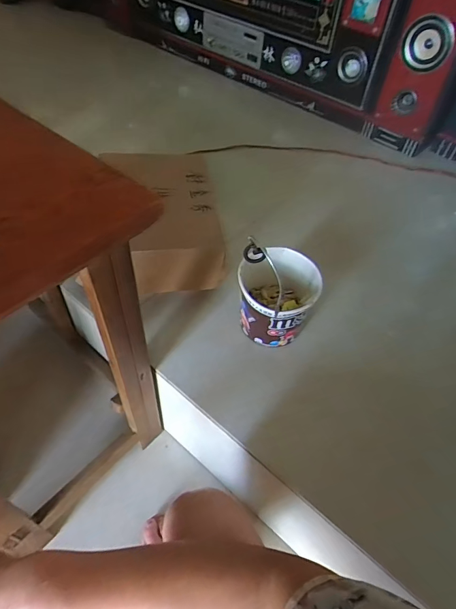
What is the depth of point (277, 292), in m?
0.637
